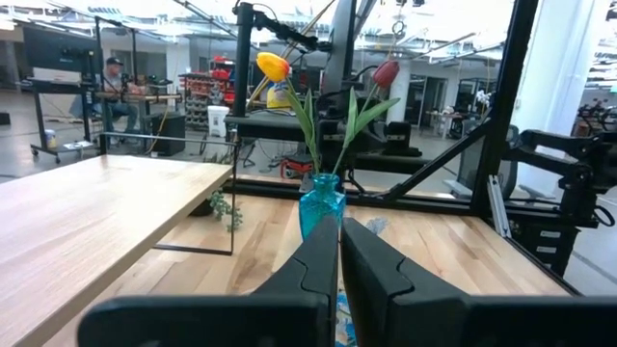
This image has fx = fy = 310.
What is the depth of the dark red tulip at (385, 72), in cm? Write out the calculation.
Actual span: about 5.1 cm
Edges: (378, 85), (393, 61)
Apparent span = sqrt((393 - 378)^2 + (85 - 61)^2) = 28 px
Distance from the camera = focal length * actual span / apparent span = 310 * 5.1 / 28 = 56.5 cm
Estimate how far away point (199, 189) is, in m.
0.36
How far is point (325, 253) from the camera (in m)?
0.08
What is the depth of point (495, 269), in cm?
51.9
